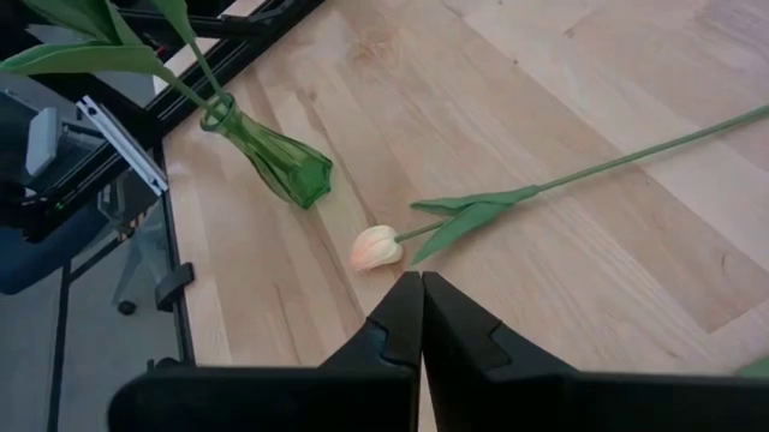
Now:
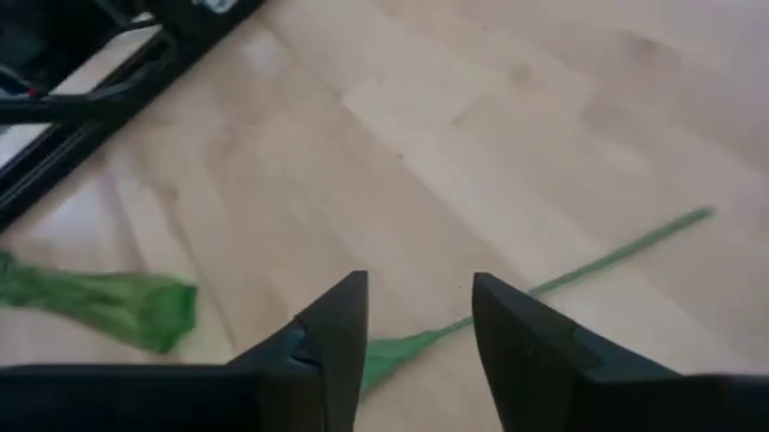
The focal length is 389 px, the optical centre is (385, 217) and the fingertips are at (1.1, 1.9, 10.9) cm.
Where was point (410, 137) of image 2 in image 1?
[525, 46]
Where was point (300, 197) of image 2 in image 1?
[423, 96]
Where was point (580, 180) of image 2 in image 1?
[684, 76]
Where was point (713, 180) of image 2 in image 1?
out of view
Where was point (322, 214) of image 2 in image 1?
[442, 108]
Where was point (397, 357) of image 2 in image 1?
[504, 202]
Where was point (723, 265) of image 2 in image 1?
out of view
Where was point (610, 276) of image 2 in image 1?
[701, 148]
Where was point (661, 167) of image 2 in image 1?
out of view
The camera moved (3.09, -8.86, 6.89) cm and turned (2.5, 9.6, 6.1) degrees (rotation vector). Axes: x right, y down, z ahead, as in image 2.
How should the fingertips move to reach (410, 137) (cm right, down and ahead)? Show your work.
Match in image 1: (525, 46)
Lens distortion: small
With the camera's turn undone = (525, 46) rotated by (-2.5, -9.6, -6.1) degrees = (437, 63)
Parallax in y = 63 - 137 = -74 px
Pixels from centre = 63 - 217 = -154 px
Depth = (focal length × move down - pixels from centre × move ahead) / parallax = (389 × (-8.86) - (-154) × 6.89) / (-74) = (-3446.54 - (-1061.06)) / (-74) = -2385.48 / (-74) = 32.2 cm
Right of the camera = (x - centre x) × depth / focal length = (410 - 385) × 32.2 / 389 = 2.1 cm
Down from the camera = (y - centre y) × depth / focal length = (137 - 217) × 32.2 / 389 = -6.6 cm
From the fingertips = (right, down, depth) - fingertips = (2.1, -6.6, 32.2) - (1.1, 1.9, 10.9) = (1.0, -8.5, 21.3) cm
Is that point where the fingertips would close? no
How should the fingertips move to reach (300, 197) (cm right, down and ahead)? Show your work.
Match in image 1: (423, 96)
Lens distortion: small
With the camera's turn undone = (423, 96) rotated by (-2.5, -9.6, -6.1) degrees = (346, 114)
Parallax in y = 114 - 197 = -83 px
Pixels from centre = 114 - 217 = -103 px
Depth = (focal length × move down - pixels from centre × move ahead) / parallax = (389 × (-8.86) - (-103) × 6.89) / (-83) = (-3446.54 - (-709.67)) / (-83) = -2736.87 / (-83) = 33.0 cm
Right of the camera = (x - centre x) × depth / focal length = (300 - 385) × 33.0 / 389 = -7.2 cm
Down from the camera = (y - centre y) × depth / focal length = (197 - 217) × 33.0 / 389 = -1.7 cm
From the fingertips = (right, down, depth) - fingertips = (-7.2, -1.7, 33.0) - (1.1, 1.9, 10.9) = (-8.3, -3.6, 22.1) cm
Is that point where the fingertips would close? no
